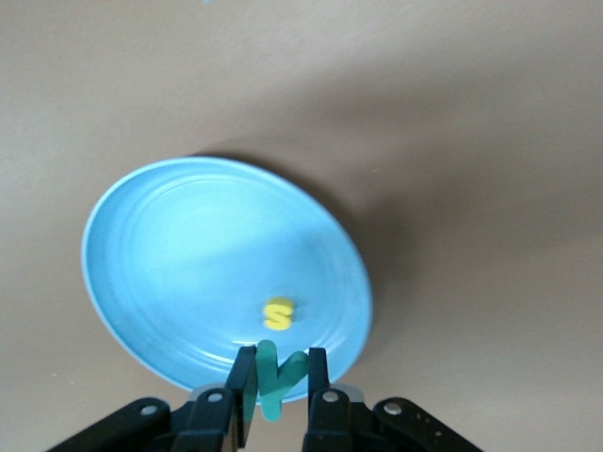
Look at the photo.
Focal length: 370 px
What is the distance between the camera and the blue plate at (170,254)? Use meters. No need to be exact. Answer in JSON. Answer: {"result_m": 0.26}
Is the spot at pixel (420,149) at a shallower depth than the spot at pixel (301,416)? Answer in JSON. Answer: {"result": true}
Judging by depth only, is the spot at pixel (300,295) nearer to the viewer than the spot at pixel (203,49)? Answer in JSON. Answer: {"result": false}
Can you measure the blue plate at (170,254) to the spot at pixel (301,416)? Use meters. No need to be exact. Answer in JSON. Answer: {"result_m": 0.18}
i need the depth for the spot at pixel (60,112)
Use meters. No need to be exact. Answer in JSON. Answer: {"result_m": 0.23}
